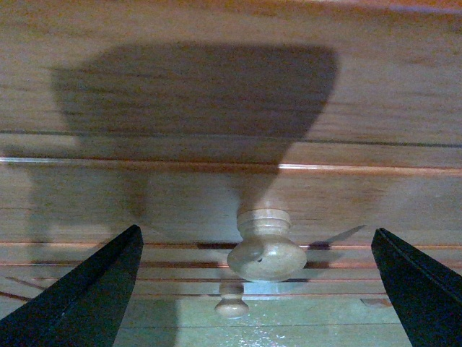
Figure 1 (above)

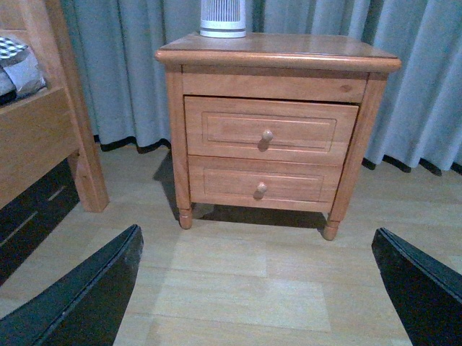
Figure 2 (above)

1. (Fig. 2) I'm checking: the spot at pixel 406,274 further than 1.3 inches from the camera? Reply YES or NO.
YES.
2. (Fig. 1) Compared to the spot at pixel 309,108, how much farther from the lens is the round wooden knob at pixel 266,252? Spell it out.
One inch.
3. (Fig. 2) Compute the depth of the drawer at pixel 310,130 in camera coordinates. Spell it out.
Twenty-four inches.
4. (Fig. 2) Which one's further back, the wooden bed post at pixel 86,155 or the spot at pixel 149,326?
The wooden bed post at pixel 86,155.
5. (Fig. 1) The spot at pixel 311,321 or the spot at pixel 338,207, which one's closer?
The spot at pixel 338,207.
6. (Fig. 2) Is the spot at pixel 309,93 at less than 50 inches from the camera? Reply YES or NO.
YES.
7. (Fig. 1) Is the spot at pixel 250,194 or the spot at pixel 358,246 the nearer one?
The spot at pixel 250,194.
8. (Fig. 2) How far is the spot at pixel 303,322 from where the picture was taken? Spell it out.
Twenty-three inches.
